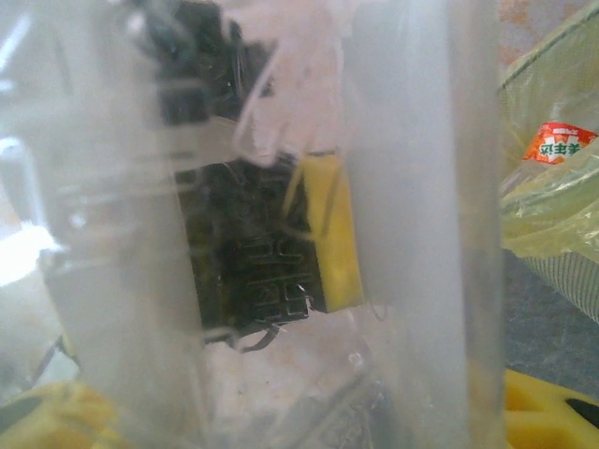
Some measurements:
From where the picture was taken, pixel (x=570, y=244) is about 230 millimeters away.
Seen from the camera, of pixel (x=513, y=27) and pixel (x=564, y=287) the further one is pixel (x=513, y=27).
Compared with pixel (x=557, y=237), pixel (x=548, y=325) is farther from the lens by 255 millimeters.
Pixel (x=553, y=398) sits 63 millimeters from the camera.
The Euclidean distance from pixel (x=515, y=272) to pixel (x=557, y=237) measures 421 millimeters.
Pixel (x=515, y=272) appears at a camera distance of 601 millimeters.
